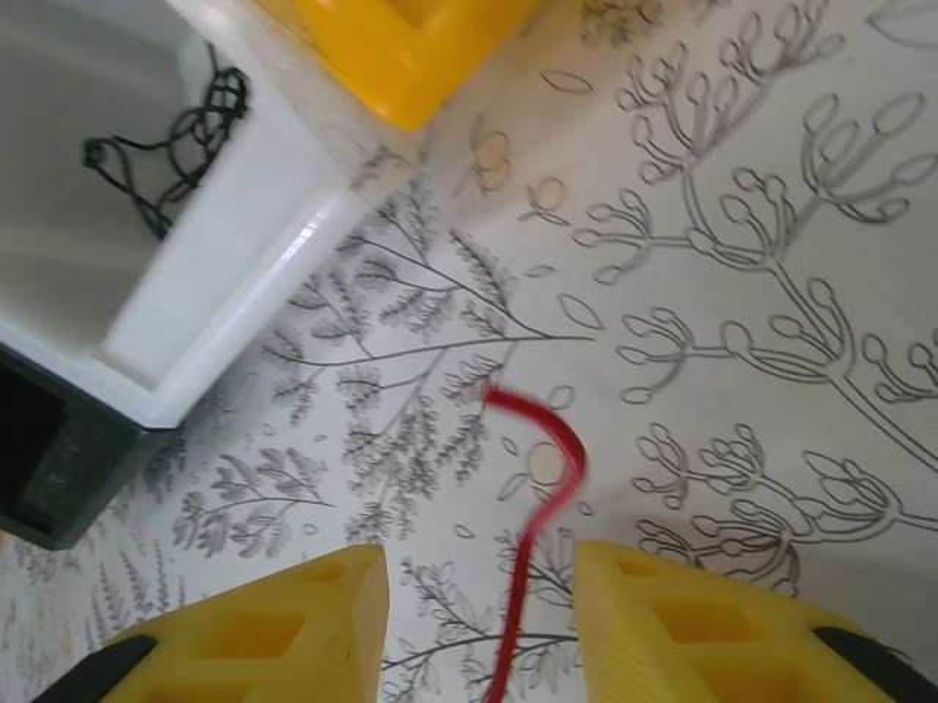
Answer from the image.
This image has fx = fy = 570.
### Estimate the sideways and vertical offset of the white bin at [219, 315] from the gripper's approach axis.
6.2 cm to the left, then 2.2 cm up

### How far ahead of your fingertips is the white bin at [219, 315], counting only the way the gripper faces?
5.8 cm

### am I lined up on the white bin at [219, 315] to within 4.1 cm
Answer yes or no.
no

